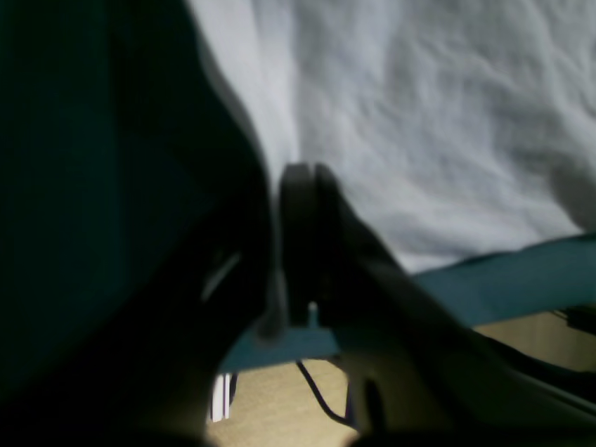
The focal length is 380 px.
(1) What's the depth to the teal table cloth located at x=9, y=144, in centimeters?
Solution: 9.0 centimeters
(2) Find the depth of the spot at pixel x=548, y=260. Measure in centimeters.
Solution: 21.0 centimeters
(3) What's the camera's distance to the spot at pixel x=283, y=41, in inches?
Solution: 4.9 inches
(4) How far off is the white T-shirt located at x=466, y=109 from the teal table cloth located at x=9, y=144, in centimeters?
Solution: 16.1 centimeters
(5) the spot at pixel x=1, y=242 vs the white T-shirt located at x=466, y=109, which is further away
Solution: the white T-shirt located at x=466, y=109
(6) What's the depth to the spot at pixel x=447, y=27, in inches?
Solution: 6.0 inches
